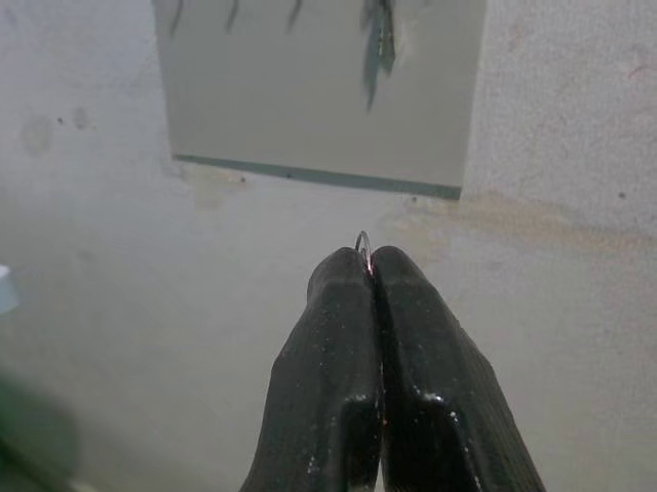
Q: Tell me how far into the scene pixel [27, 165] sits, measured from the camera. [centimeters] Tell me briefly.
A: In camera coordinates, pixel [27, 165] has a depth of 57.5 cm.
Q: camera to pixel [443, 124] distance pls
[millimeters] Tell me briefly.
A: Pixel [443, 124] lies at roughly 296 mm from the camera.
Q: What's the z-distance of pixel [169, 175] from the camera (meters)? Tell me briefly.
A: The z-distance from the camera to pixel [169, 175] is 0.450 m.
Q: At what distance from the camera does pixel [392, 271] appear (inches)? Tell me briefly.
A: Pixel [392, 271] is at a depth of 3.2 in.
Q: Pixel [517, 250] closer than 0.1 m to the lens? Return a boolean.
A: False
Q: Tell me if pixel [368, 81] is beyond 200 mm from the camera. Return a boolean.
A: True
